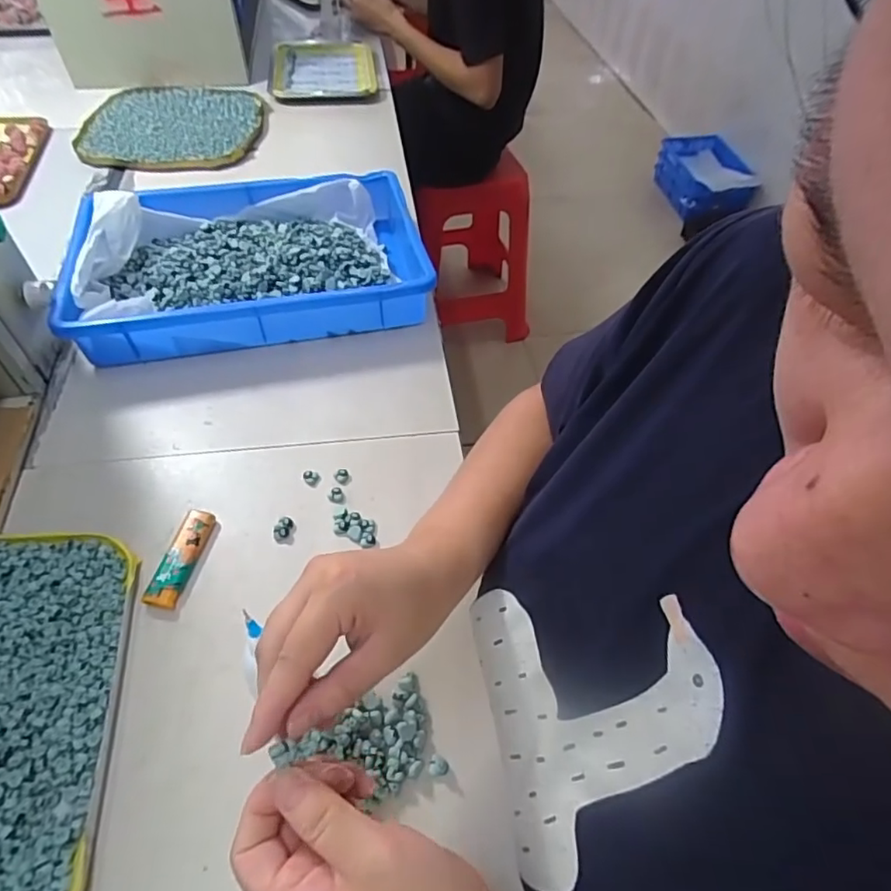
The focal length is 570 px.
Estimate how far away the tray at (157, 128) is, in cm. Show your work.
Edge pixels: (79, 129), (263, 128)
Physical size ~ 28.6 cm
Size in the image = sqrt((263 - 79)**2 + (129 - 128)**2) = 184 px
Depth = focal length * physical size / size in the image = 570 * 28.6 / 184 = 88.6 cm
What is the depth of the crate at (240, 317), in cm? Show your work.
Edge pixels: (50, 303), (432, 266)
Physical size ~ 42.4 cm
Size in the image = sqrt((432 - 50)**2 + (303 - 266)**2) = 384 px
Depth = focal length * physical size / size in the image = 570 * 42.4 / 384 = 62.9 cm
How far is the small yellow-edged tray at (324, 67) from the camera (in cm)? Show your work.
Edge pixels: (271, 72), (376, 68)
Physical size ~ 19.2 cm
Size in the image = sqrt((376 - 271)**2 + (72 - 68)**2) = 105 px
Depth = focal length * physical size / size in the image = 570 * 19.2 / 105 = 104.2 cm
